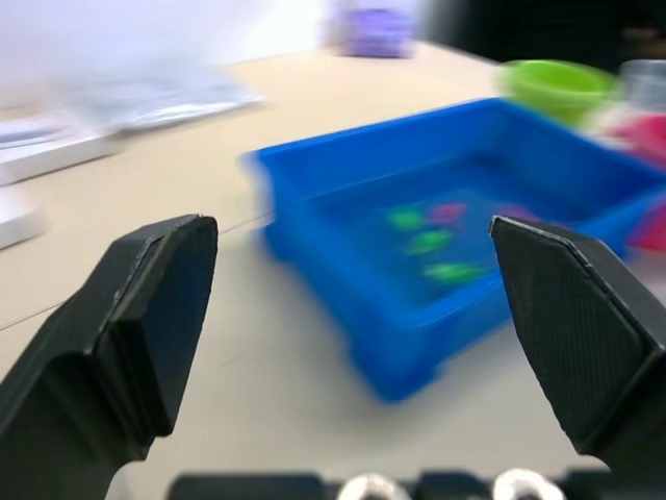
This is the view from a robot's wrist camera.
(1) please estimate depth for the spot at pixel x=120, y=445
Solution: 6.5cm
(2) Need depth of the spot at pixel x=557, y=394 from the camera.
Solution: 7.2cm
(3) What's the z-distance of the spot at pixel x=32, y=171 from the camera?
Solution: 38.0cm
(4) how far apart the spot at pixel x=143, y=259 and the spot at pixel x=557, y=394
Solution: 7.5cm
(5) how far away is the spot at pixel x=603, y=434 from the camera in this shot
Solution: 6.3cm
(6) depth from camera for the spot at pixel x=581, y=261
Solution: 6.8cm
